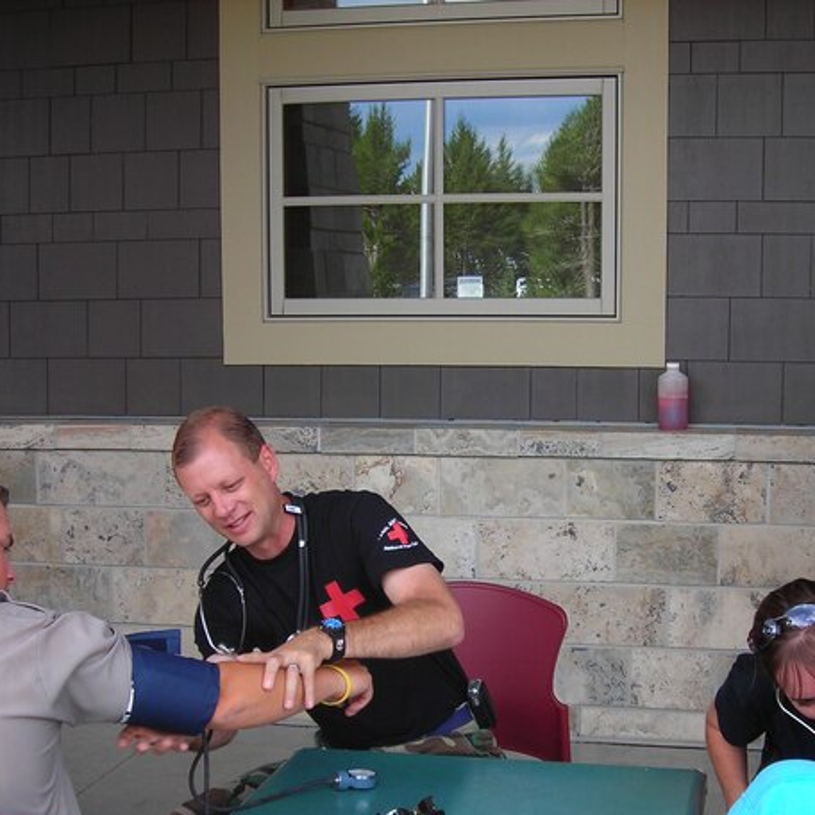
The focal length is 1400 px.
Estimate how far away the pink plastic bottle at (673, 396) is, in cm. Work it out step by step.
Edges: (673, 361), (673, 431)
Actual span ≈ 23.5 cm
Span in the image = 431 - 361 = 70 px
Distance = focal length * actual span / span in the image = 1400 * 23.5 / 70 = 470.0 cm
